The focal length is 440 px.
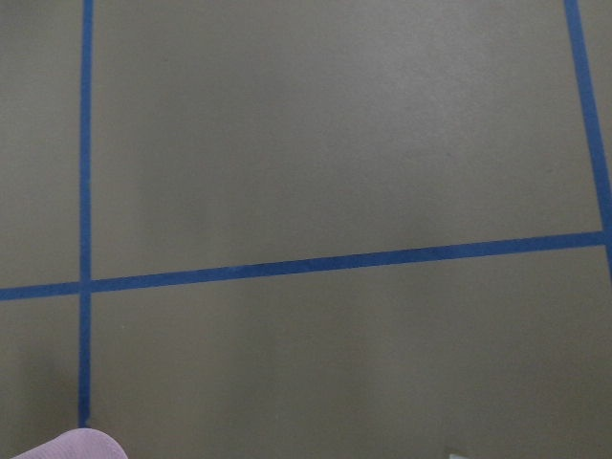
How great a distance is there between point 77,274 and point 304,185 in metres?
0.20

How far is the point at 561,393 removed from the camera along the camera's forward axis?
298 mm

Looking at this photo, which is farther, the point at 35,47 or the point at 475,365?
the point at 35,47

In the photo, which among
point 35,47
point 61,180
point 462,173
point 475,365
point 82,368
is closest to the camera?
point 475,365

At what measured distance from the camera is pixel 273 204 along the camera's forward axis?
353 mm

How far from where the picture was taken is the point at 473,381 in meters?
0.31

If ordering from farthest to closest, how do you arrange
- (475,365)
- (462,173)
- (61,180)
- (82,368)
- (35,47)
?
(35,47), (61,180), (82,368), (462,173), (475,365)

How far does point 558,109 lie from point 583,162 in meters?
0.04

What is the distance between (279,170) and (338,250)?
80 millimetres

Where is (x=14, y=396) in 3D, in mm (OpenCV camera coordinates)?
(-240, 139, 362)

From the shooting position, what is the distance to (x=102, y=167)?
0.38 metres

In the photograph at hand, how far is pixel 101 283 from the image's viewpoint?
1.201 ft

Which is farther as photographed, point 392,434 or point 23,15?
point 23,15

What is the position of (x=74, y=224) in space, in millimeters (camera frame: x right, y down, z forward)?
(-200, -3, 379)

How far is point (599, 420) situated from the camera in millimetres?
292

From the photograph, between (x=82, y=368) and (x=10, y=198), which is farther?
(x=10, y=198)

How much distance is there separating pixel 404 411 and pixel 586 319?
0.14 meters

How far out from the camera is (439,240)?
1.074 ft

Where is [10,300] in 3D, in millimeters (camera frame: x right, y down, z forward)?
(-254, 63, 377)

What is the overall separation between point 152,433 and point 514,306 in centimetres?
28.6

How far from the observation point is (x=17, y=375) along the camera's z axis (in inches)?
14.35

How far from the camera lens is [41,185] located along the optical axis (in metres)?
0.39

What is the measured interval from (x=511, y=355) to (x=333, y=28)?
11.41 inches
